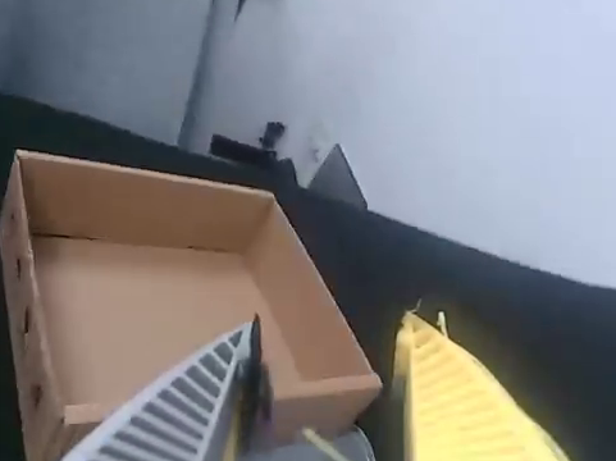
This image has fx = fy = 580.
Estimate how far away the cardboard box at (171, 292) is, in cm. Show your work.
Physical size ≈ 17.4 cm
Edges: (9, 318), (315, 270)
Apparent size = √((315 - 9)² + (318 - 270)²) = 310 px
Distance = focal length · physical size / apparent size = 580 · 17.4 / 310 = 32.6 cm
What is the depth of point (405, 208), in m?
1.135
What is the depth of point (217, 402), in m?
0.097
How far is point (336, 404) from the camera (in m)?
0.305
